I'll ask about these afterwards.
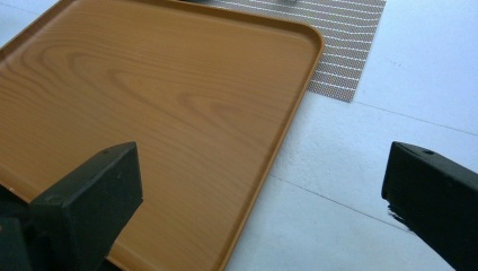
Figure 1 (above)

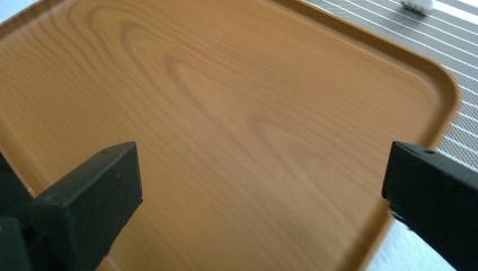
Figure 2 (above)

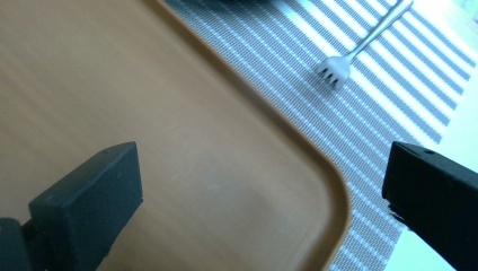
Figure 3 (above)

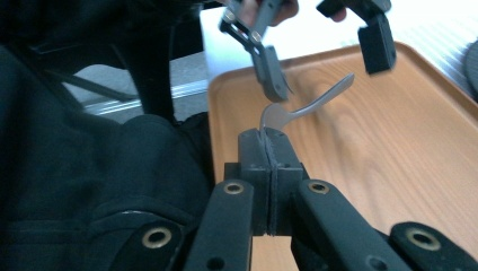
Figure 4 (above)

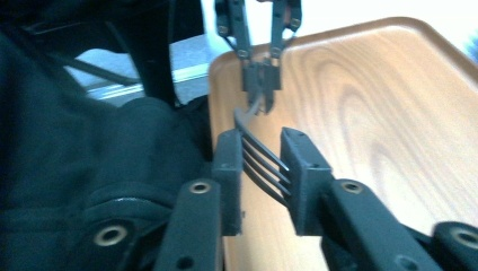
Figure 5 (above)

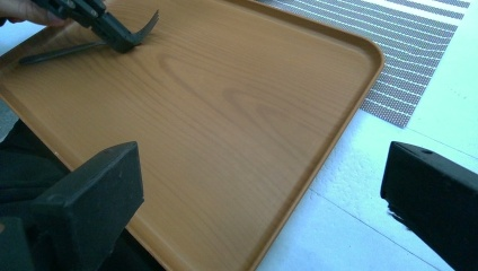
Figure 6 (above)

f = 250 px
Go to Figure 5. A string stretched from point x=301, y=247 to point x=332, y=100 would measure 147 mm.
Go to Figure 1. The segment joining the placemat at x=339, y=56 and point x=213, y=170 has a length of 166 mm.
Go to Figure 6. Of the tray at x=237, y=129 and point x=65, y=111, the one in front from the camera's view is the tray at x=237, y=129.
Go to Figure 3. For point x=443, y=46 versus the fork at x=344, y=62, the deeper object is point x=443, y=46.
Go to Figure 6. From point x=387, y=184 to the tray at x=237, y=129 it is 138 mm.
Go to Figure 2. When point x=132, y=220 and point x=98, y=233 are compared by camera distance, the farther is point x=132, y=220.
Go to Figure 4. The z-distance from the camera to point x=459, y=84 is 276 mm.
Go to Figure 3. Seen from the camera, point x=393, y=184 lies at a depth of 88 mm.
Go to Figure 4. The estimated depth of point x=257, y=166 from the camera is 84 mm.
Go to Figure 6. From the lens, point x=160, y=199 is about 191 mm away.
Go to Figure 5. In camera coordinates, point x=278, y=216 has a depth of 195 mm.
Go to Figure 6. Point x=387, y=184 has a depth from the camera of 91 mm.
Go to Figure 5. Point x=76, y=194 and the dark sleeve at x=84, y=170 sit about 24 mm from each other.
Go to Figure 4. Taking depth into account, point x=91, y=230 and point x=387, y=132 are 274 mm apart.
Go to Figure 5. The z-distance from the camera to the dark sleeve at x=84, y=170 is 218 mm.
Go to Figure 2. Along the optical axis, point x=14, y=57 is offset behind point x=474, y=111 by 58 mm.
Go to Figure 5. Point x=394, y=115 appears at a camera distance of 228 mm.
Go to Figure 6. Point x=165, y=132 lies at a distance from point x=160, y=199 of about 61 mm.
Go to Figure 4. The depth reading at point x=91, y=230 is 177 mm.
